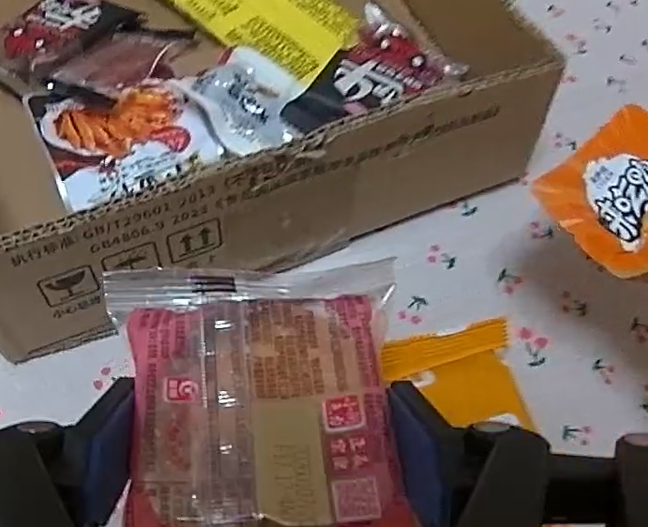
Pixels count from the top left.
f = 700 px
Can you estimate how far the red cake packet at (x=257, y=414) is from the spot at (x=36, y=351)? Give it in cm. 15.9 centimetres
How far from the camera would you say the red cake packet at (x=257, y=414) is? Give it in cm. 14.0 centimetres
The spot at (x=36, y=351) further away than the spot at (x=458, y=481)? yes
Give me the depth of the spot at (x=280, y=443). Give it in cm. 13.6 centimetres
How far does the camera sit from the spot at (x=246, y=404)? Give it in cm. 14.1 centimetres
what is distance of the spot at (x=224, y=132) to the camera
Give it in cm. 29.9 centimetres
Depth-wise, the spot at (x=632, y=473) or the spot at (x=612, y=324): which comes first? the spot at (x=632, y=473)
